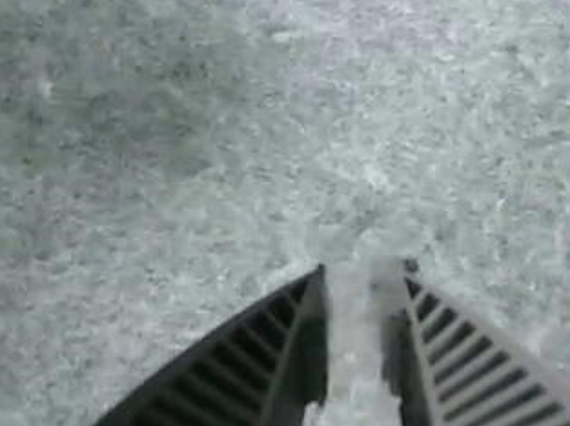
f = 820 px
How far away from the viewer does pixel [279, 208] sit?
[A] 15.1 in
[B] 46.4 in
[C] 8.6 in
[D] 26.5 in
C
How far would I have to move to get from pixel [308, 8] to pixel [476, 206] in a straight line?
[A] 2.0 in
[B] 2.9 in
B
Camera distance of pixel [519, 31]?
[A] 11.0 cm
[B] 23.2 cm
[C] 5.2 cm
B
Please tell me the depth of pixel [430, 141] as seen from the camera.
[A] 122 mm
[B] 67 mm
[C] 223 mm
C
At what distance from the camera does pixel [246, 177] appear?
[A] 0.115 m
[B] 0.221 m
B
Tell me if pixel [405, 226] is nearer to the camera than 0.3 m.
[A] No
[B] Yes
B
